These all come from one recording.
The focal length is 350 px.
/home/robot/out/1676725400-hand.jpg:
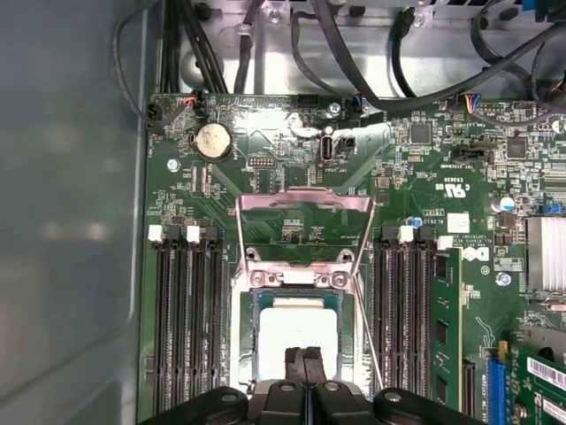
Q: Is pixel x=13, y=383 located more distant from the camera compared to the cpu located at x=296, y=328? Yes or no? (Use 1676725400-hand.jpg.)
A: no
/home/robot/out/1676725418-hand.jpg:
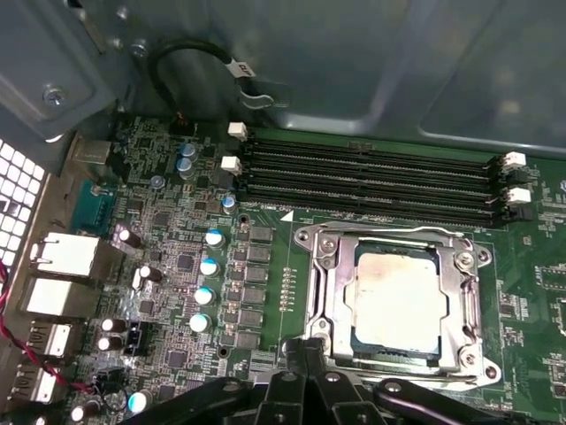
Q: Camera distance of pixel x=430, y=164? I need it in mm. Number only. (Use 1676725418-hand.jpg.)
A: 196
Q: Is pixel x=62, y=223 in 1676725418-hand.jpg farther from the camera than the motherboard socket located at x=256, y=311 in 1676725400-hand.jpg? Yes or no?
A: no
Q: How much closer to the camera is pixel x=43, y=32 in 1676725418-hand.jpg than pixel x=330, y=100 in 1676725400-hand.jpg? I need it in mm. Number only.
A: 99
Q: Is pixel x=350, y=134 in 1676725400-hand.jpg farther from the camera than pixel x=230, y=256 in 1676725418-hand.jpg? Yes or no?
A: yes
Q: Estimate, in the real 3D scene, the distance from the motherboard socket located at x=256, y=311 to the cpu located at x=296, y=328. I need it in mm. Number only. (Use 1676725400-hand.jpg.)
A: 24
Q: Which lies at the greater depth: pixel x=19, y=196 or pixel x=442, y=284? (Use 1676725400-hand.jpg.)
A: pixel x=442, y=284
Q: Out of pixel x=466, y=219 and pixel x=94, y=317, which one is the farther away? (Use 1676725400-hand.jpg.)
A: pixel x=466, y=219
